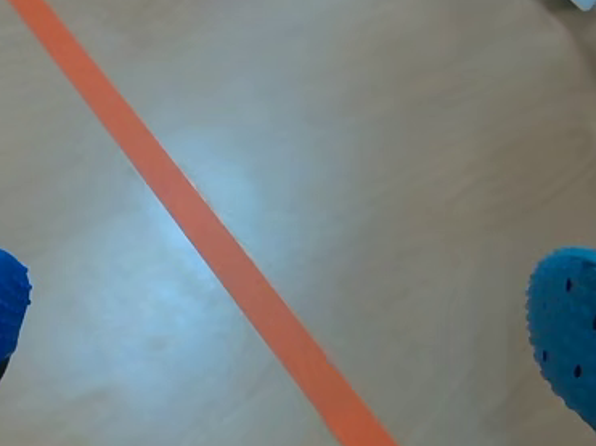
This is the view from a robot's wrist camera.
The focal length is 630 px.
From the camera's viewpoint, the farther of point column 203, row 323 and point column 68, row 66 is point column 68, row 66.
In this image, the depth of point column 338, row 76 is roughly 37.7 centimeters.
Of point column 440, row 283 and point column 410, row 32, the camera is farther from point column 410, row 32.
